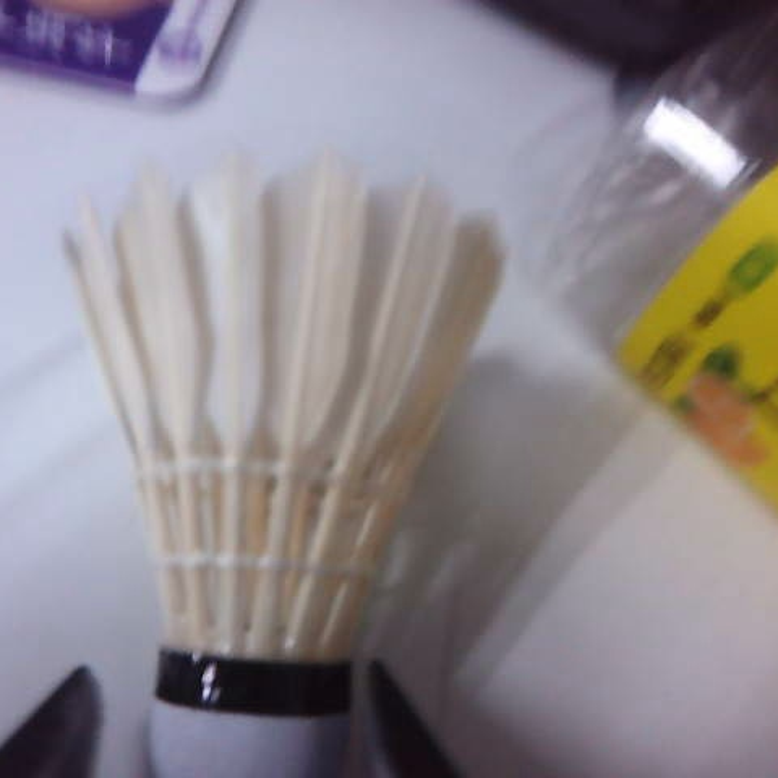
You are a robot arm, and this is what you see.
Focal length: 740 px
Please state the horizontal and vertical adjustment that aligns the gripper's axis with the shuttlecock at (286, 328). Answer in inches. Move the gripper 0.2 in right and 1.6 in up.
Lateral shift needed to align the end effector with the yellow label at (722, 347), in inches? Around 2.8 in right.
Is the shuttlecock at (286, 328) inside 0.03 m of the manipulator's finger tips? Nope.
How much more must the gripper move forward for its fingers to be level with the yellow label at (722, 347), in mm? Something like 38 mm.
